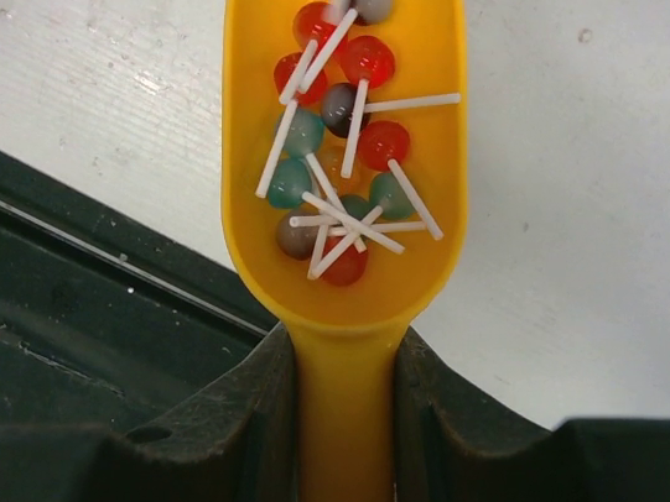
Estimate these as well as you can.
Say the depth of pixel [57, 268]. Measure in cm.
about 27.4 cm
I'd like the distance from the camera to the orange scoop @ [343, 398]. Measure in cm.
about 11.8 cm
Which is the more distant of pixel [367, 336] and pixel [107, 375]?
pixel [107, 375]
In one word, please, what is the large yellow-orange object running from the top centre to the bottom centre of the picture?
Scoop
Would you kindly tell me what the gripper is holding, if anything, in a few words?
The handle of a yellow-orange scoop
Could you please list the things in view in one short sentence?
There is a yellow-orange scoop full of small round lollipops with white sticks, held by a black gripper above a pale surface with a dark strip beside it.
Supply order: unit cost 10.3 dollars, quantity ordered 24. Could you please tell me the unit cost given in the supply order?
10.3 dollars
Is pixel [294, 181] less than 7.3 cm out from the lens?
nope
